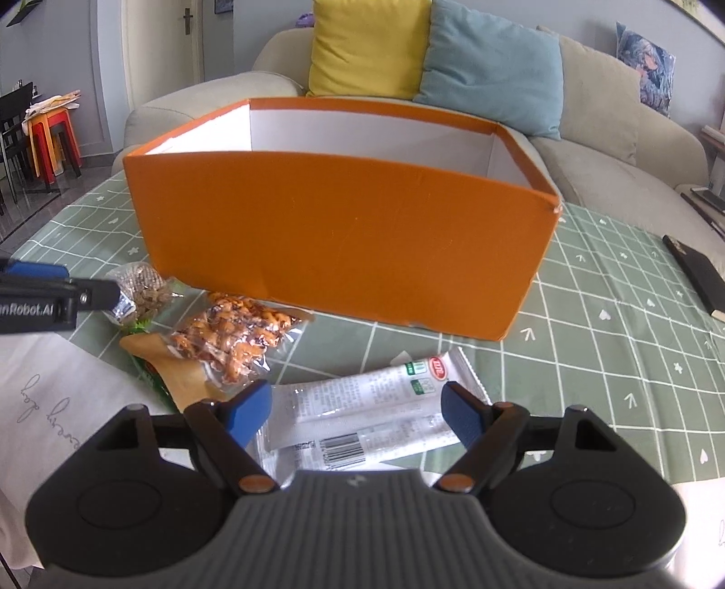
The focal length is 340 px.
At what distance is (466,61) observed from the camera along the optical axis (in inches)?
29.78

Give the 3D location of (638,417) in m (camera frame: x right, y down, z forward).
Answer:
(0.215, 0.086, 0.183)

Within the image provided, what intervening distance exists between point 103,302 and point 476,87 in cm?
100.1

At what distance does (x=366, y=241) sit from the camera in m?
0.199

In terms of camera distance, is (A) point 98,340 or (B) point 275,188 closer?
(B) point 275,188

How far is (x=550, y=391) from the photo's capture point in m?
0.205

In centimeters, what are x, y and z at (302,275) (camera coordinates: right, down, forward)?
(-3.7, -2.1, 22.7)

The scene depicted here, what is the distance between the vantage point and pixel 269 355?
21.8cm

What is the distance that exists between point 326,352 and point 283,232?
0.083 meters

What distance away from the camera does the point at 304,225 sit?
200 mm

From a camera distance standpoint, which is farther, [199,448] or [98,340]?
[98,340]

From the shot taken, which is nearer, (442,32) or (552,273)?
(552,273)

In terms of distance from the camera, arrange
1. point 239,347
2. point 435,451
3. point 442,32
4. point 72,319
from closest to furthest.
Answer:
point 72,319
point 435,451
point 239,347
point 442,32

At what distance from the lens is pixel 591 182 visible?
55.4 cm

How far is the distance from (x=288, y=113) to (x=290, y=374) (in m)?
0.302

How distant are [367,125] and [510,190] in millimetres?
240

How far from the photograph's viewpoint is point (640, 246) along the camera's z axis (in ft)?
1.269

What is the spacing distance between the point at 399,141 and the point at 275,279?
0.740 ft

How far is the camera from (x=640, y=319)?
0.264m

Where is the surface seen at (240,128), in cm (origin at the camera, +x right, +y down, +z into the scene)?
(-13.7, -20.7, 34.1)

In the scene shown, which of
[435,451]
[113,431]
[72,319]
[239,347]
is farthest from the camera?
[239,347]

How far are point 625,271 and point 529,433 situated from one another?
386 millimetres

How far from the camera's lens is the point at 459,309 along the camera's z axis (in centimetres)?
22.1
